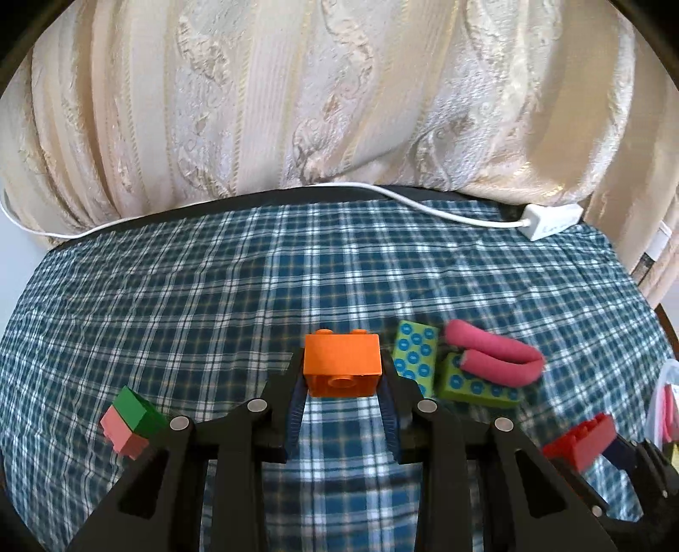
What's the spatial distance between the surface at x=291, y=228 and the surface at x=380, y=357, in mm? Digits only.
219

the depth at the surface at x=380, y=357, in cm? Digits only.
11.0

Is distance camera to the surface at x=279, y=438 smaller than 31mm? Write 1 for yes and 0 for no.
0

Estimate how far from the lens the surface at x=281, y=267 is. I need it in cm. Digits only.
24.5

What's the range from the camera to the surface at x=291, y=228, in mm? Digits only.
292

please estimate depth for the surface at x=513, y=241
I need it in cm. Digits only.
28.2

